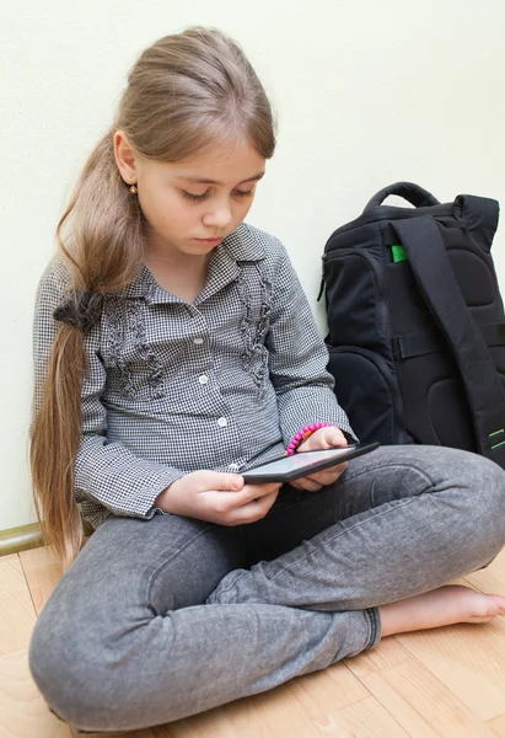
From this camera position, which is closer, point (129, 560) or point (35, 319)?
point (129, 560)

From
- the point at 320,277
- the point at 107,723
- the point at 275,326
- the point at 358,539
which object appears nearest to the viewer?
the point at 107,723

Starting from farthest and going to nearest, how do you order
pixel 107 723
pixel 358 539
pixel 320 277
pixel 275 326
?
pixel 320 277, pixel 275 326, pixel 358 539, pixel 107 723

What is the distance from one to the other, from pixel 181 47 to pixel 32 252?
14.0 inches

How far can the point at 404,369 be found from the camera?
1.03 m

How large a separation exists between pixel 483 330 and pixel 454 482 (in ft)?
1.16

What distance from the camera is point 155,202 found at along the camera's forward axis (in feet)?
2.56

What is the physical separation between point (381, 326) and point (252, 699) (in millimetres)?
550

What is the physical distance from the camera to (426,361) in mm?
1040

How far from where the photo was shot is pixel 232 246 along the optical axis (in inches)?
35.9

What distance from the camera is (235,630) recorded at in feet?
2.30

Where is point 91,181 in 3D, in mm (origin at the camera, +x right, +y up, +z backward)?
(-197, 229, -839)

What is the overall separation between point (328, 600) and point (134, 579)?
22 centimetres

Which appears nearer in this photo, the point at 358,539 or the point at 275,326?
the point at 358,539

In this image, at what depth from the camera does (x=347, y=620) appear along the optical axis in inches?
30.6

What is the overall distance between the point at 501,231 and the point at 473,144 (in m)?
0.19

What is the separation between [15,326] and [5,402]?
11cm

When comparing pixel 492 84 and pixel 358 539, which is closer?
pixel 358 539

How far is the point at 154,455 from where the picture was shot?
0.87m

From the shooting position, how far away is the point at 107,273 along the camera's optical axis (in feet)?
2.69

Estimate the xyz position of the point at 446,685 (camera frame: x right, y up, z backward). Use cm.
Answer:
(21, -34, -74)

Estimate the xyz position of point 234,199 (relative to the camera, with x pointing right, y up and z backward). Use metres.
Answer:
(-0.02, 0.19, -0.78)

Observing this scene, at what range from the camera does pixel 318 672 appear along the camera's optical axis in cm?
76
